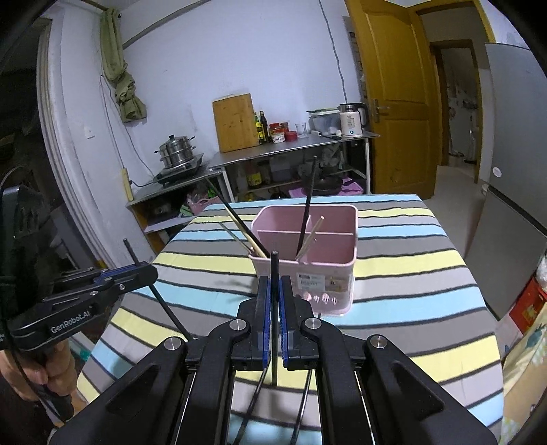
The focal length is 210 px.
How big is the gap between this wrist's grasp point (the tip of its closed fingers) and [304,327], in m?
0.055

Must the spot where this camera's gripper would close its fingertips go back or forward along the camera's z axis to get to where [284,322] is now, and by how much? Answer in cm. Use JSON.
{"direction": "back", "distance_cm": 4.8}

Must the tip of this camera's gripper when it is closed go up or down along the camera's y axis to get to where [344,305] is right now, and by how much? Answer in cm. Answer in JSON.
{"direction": "down", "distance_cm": 7.6}

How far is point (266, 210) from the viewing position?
338mm

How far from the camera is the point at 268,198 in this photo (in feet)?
5.844

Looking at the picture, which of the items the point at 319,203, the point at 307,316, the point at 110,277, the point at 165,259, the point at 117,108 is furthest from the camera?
the point at 117,108

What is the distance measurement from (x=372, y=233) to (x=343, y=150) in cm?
144.0

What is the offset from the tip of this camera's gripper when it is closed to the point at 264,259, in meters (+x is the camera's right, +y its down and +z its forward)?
(-0.011, 0.003, 0.149)

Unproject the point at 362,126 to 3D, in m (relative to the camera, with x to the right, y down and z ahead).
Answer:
(0.622, -0.707, 1.226)

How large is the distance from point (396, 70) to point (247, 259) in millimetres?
1759

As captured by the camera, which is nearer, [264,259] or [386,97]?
[264,259]

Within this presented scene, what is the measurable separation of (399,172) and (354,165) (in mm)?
411

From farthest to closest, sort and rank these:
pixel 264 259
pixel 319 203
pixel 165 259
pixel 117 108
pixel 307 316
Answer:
pixel 117 108 → pixel 319 203 → pixel 165 259 → pixel 264 259 → pixel 307 316

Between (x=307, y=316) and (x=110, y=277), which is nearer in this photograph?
(x=307, y=316)

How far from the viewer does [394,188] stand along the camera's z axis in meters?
1.593

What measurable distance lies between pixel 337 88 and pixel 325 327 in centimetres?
190.4

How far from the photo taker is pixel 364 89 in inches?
51.75

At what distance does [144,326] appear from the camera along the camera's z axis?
0.336 meters

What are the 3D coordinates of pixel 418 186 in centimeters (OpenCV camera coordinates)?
(140.0, -41.0, 163.0)

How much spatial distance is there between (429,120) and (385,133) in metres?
0.577

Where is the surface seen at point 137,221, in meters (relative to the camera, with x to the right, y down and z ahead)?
(-0.991, -0.061, 1.321)

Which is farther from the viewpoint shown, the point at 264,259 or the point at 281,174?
the point at 281,174

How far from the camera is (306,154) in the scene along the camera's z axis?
167.1cm

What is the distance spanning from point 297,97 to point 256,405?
5.945 feet

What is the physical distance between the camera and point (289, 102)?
1.468 meters

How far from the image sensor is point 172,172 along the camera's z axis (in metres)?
1.242

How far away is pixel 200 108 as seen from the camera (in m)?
1.415
